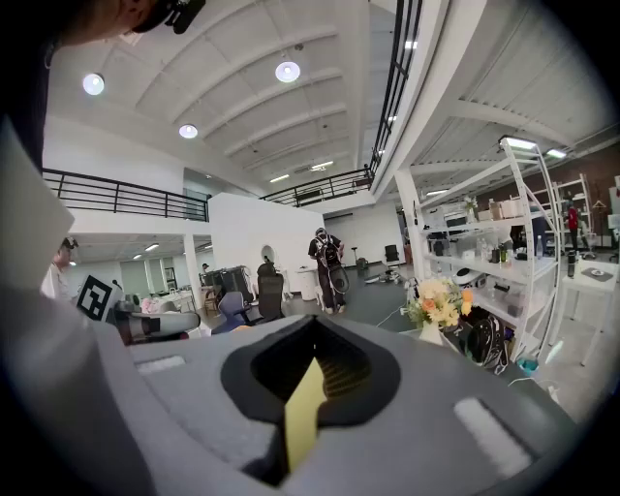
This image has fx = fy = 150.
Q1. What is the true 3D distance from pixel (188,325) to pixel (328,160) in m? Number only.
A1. 8.02

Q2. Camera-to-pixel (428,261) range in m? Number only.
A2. 2.25

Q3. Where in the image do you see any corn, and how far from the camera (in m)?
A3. not in this picture

